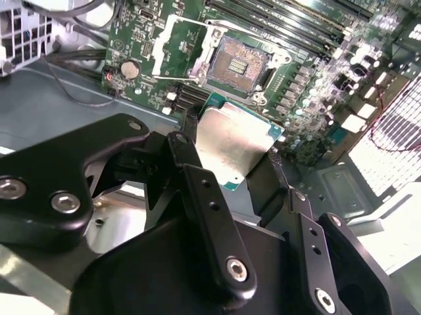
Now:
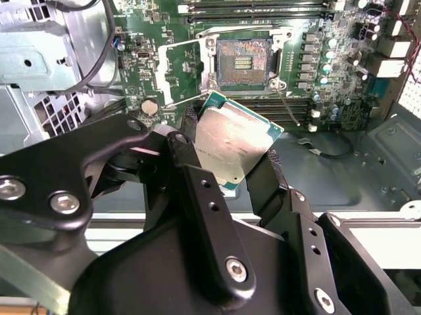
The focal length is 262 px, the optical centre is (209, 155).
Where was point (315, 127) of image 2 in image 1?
[276, 150]
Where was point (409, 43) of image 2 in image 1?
[374, 109]
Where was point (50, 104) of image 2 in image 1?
[19, 18]
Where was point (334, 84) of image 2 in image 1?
[305, 118]
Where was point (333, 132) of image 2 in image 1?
[288, 160]
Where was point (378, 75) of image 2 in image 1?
[342, 125]
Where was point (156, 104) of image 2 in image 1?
[138, 69]
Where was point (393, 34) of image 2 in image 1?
[365, 96]
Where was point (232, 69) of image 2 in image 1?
[226, 67]
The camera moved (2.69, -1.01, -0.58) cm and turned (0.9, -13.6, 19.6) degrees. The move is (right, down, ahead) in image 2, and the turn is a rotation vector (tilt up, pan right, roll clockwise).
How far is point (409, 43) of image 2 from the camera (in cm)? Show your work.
Match in image 1: (374, 109)
Lens distortion: small
Corrected for the turn = (374, 109) rotated by (-0.9, 13.6, -19.6) degrees = (444, 30)
Disparity in x = 444 - 409 = 35 px
Pixels from centre = 444 - 209 = 235 px
Depth = (focal length * move right - pixels from centre * move ahead) / disparity = (262 * 2.69 - 235 * (-0.58)) / 35 = (704.78 - (-136.3)) / 35 = 841.08 / 35 = 24.0 cm
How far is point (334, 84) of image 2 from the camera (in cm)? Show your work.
Match in image 1: (305, 118)
Lens distortion: small
Corrected for the turn = (305, 118) rotated by (-0.9, 13.6, -19.6) degrees = (361, 73)
Disparity in x = 361 - 334 = 27 px
Pixels from centre = 361 - 209 = 152 px
Depth = (focal length * move right - pixels from centre * move ahead) / disparity = (262 * 2.69 - 152 * (-0.58)) / 27 = (704.78 - (-88.16)) / 27 = 792.94 / 27 = 29.4 cm
